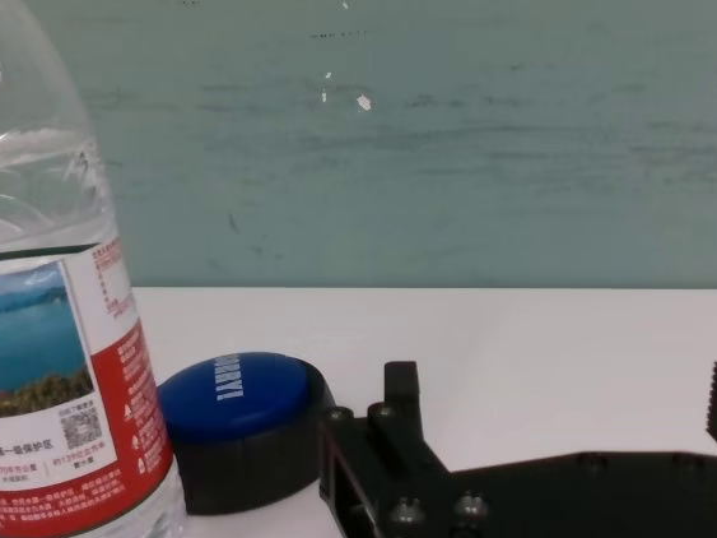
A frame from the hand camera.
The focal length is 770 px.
Input: What's the as-the-crow-flies distance from the button located at x=233, y=397 to the surface at x=184, y=171? A rough figure will do.
Output: ~267 mm
Input: Work out whether the surface at x=43, y=446 or the button located at x=233, y=397 is the more distant one.
Output: The button located at x=233, y=397
Input: Can you estimate how far the surface at x=275, y=96 is from the surface at x=144, y=200? A rough figure will do.
Output: ~130 mm
